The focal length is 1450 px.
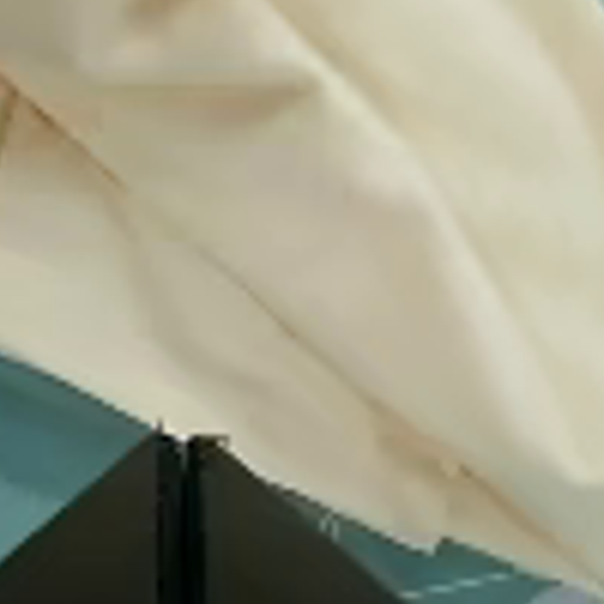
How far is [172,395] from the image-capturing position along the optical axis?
0.360m

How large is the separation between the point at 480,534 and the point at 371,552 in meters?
0.031

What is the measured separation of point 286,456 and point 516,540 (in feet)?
0.257

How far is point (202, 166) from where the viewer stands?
342 millimetres

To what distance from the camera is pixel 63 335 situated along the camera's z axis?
34.2 centimetres

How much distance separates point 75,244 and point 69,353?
26 mm

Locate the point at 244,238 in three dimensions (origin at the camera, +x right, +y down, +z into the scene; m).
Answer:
(-0.014, -0.015, 0.351)

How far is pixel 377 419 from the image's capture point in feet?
1.275

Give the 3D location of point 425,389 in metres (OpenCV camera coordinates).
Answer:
(0.031, 0.022, 0.367)

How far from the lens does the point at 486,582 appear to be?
0.439 m

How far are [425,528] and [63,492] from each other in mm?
105

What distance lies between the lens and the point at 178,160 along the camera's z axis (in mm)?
340

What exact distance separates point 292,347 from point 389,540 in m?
0.074

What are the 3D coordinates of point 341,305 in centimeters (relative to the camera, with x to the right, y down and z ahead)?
(1.0, 0.1, 35.8)

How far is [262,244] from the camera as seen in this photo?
0.352 m

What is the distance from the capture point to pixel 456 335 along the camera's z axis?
0.360m

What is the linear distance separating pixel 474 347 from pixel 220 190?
2.92 inches

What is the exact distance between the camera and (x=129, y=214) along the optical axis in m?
0.351
